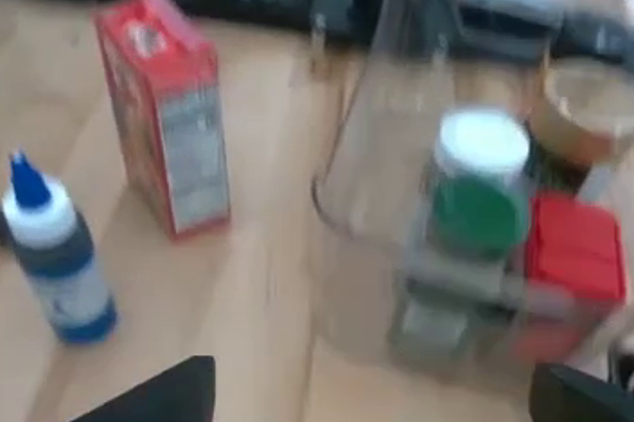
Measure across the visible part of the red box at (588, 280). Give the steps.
True span ≈ 4.9 cm
Edges: (526, 275), (626, 284)
Apparent span = √((626 − 526)² + (284 − 275)²) = 100 px
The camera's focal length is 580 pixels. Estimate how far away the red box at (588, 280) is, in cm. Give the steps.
Distance from the camera = focal length × true span ÷ apparent span = 580 × 4.9 ÷ 100 = 28.4 cm
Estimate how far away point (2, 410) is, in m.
0.292
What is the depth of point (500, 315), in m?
0.271
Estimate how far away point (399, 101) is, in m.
0.480
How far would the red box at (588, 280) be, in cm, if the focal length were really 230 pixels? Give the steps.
Distance from the camera = focal length × true span ÷ apparent span = 230 × 4.9 ÷ 100 = 11.3 cm
